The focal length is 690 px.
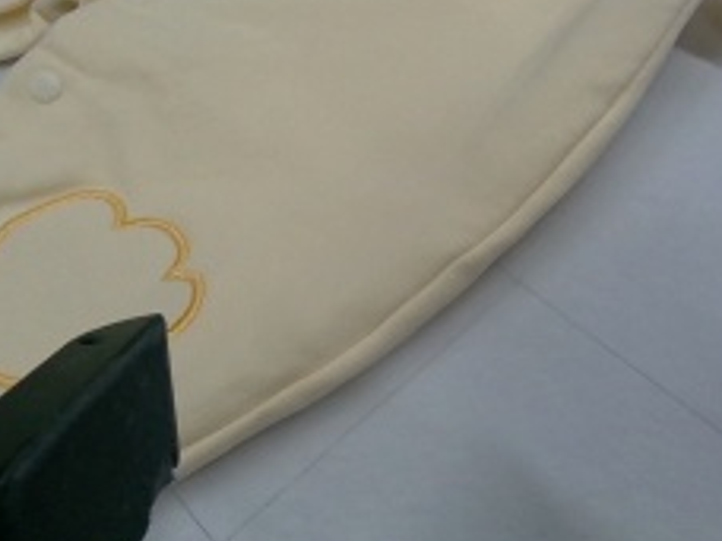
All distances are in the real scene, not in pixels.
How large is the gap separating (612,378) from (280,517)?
3.17 inches

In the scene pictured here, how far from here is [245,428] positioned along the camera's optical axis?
148mm

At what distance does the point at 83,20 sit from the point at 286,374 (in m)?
0.13

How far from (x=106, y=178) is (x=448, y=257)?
0.315ft

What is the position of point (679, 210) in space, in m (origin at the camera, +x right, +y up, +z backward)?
(0.086, 0.016, -0.181)

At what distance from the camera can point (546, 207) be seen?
174 mm

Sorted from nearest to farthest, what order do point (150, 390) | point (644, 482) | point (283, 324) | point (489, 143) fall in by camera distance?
point (150, 390) → point (644, 482) → point (283, 324) → point (489, 143)

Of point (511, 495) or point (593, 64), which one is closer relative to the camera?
point (511, 495)

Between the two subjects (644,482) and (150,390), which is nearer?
(150,390)

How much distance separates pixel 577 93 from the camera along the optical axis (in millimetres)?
180

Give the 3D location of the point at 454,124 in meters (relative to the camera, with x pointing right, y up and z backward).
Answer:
(0.026, 0.040, -0.191)

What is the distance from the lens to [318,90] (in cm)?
20.4

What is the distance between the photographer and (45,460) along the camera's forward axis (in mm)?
66

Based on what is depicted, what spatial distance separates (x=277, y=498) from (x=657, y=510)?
0.08 m

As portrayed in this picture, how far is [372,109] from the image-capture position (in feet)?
0.65

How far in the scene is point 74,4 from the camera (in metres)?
0.24

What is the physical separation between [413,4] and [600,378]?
0.13 metres

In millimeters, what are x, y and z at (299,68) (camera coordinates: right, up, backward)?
(-18, 60, -209)

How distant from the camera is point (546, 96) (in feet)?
0.61

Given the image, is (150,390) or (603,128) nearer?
(150,390)

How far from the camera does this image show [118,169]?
0.20m

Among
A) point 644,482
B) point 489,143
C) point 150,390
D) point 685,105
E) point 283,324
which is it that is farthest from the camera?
point 685,105

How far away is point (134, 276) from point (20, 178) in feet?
0.15
